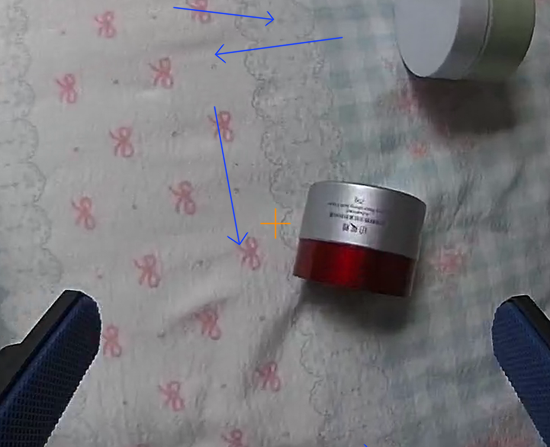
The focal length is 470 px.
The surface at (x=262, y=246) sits 0.219 m from the camera.
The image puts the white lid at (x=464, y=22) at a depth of 0.171 m.
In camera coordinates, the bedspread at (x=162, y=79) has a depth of 0.213 m.
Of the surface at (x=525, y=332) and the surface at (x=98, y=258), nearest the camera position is the surface at (x=525, y=332).
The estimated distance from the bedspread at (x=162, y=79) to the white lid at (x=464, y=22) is 0.141 m.
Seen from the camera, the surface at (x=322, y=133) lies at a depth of 0.223 m.
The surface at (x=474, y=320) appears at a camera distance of 0.227 m.
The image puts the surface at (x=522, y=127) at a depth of 0.232 m.
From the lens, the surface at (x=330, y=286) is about 0.222 m away.
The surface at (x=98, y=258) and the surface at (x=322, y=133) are 0.122 m apart.
